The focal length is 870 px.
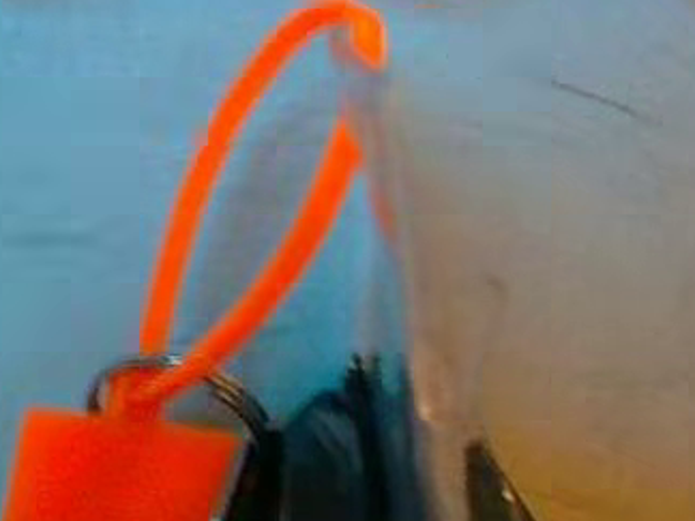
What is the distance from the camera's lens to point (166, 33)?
3.71 inches

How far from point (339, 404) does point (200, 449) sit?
1.5cm

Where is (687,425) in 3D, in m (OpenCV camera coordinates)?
(0.047, 0.023, 0.123)

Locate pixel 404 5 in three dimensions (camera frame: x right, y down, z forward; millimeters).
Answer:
(6, -29, 102)

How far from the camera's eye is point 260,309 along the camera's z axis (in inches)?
3.85

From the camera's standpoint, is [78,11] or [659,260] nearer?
[78,11]

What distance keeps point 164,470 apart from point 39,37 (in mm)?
47

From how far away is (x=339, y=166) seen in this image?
10.1 centimetres

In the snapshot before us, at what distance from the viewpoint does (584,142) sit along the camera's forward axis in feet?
0.37

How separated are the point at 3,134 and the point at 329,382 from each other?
0.04m

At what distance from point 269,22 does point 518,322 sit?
0.05m

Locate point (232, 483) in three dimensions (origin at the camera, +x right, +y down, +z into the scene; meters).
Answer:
(-0.012, 0.023, 0.087)

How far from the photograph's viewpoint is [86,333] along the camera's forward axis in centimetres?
9.5

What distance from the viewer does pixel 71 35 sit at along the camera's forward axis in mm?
91

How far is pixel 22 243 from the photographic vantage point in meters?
0.09

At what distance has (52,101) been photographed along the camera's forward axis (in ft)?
0.30

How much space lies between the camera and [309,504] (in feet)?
0.25

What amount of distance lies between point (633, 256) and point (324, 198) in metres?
0.04

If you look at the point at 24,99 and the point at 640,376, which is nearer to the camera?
the point at 24,99

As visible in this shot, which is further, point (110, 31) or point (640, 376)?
point (640, 376)
